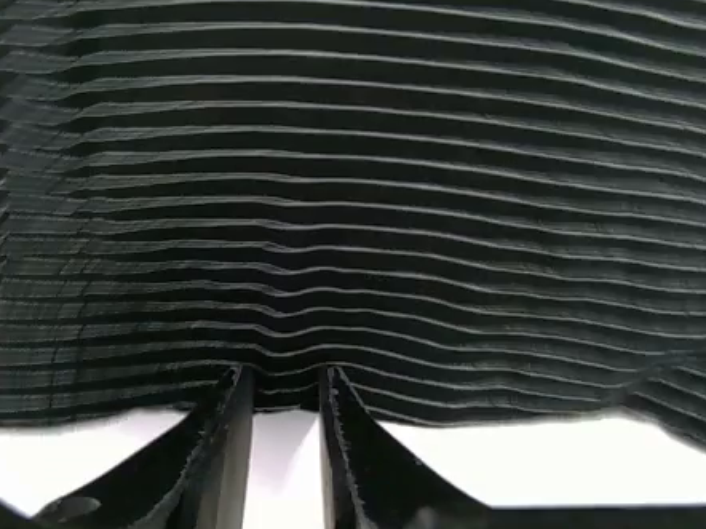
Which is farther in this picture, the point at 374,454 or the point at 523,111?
the point at 523,111

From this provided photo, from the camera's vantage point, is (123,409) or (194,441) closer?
(194,441)

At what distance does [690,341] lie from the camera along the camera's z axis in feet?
0.51

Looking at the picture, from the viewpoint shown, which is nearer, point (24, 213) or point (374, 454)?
point (374, 454)

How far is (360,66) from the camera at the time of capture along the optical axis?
0.417ft

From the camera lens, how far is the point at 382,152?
13.4cm

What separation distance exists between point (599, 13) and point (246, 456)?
0.400 feet

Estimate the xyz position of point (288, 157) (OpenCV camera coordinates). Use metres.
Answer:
(-0.014, -0.023, 0.132)

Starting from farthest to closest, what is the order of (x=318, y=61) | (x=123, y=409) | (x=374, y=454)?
(x=123, y=409), (x=318, y=61), (x=374, y=454)

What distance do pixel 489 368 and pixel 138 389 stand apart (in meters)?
0.08

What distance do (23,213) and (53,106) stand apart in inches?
0.97

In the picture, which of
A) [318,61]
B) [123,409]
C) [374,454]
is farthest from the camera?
[123,409]

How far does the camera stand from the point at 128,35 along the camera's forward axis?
121 millimetres

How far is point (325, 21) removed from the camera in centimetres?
12.4

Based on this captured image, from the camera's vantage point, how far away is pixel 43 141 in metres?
0.13

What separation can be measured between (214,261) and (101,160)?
3.2cm

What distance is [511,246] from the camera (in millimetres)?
144

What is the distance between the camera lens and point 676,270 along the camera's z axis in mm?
150

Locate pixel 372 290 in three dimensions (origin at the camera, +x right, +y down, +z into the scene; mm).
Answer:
(4, 6, 143)

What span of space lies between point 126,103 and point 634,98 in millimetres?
107

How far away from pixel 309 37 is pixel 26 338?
9.1 cm

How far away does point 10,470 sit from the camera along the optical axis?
14.8 cm

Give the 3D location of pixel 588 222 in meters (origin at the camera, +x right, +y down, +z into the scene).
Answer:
(0.054, -0.009, 0.144)
